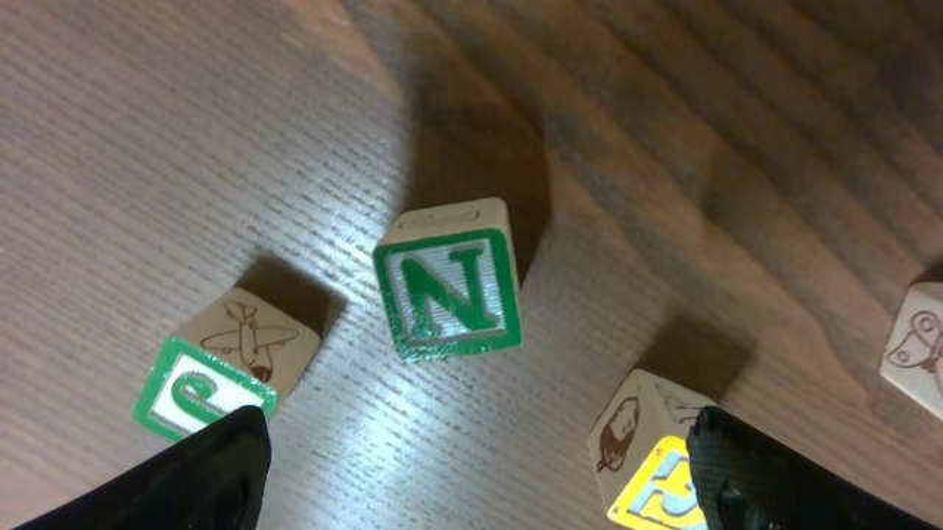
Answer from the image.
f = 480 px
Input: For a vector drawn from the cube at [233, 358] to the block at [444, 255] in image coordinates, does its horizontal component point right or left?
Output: Right.
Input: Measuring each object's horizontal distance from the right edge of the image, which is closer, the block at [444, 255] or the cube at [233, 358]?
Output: The block.
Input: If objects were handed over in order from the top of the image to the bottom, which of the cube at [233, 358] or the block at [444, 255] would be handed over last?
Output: The cube.
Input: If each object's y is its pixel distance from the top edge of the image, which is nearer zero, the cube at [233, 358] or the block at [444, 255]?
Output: The block.
